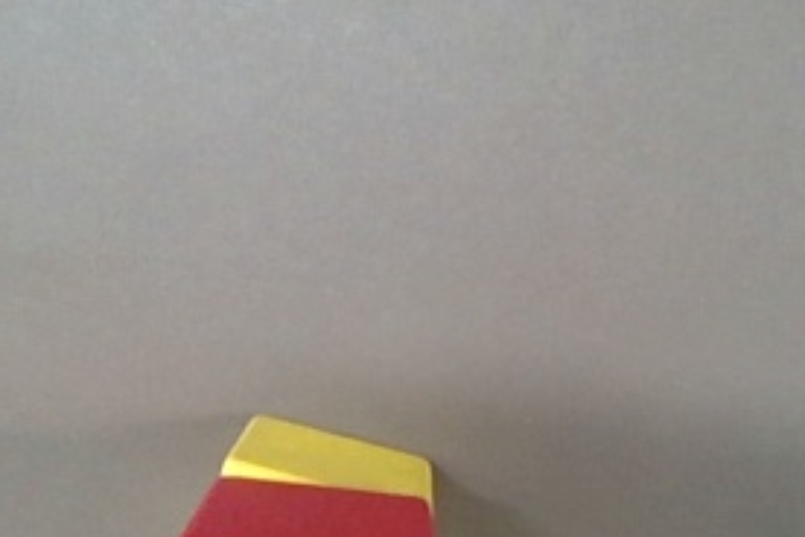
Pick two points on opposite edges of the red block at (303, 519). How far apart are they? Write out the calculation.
Actual size ~ 5.1 cm
Endpoints: (191, 519), (430, 519)
Apparent size = 430 - 191 = 239 px
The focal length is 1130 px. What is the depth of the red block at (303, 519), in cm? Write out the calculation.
Depth = focal length * actual size / apparent size = 1130 * 5.1 / 239 = 24.1 cm
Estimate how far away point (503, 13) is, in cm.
28.2
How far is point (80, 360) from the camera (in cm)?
30.4
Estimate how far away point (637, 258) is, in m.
0.289
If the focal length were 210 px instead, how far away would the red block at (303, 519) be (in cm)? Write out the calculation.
Depth = focal length * actual size / apparent size = 210 * 5.1 / 239 = 4.5 cm
